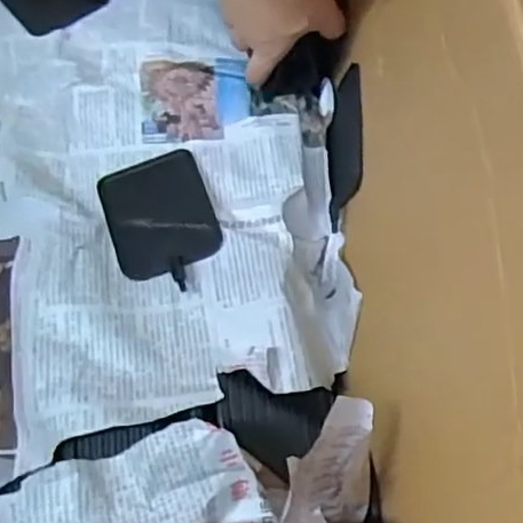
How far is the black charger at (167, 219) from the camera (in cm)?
53.3
